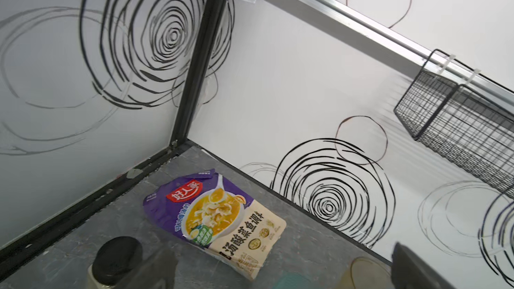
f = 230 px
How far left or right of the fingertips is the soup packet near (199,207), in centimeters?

15.7 cm to the left

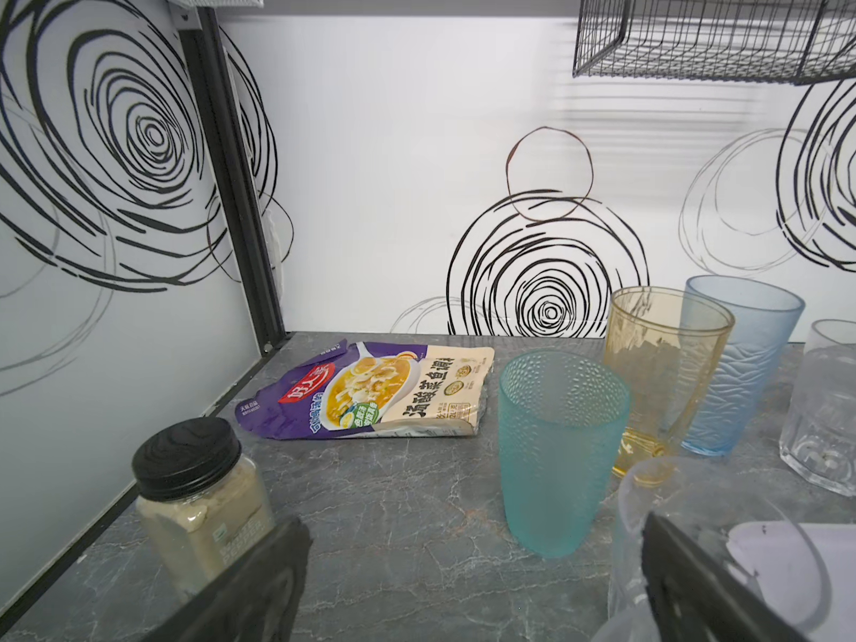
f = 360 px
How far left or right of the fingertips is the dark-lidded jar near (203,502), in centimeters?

13.5 cm to the left

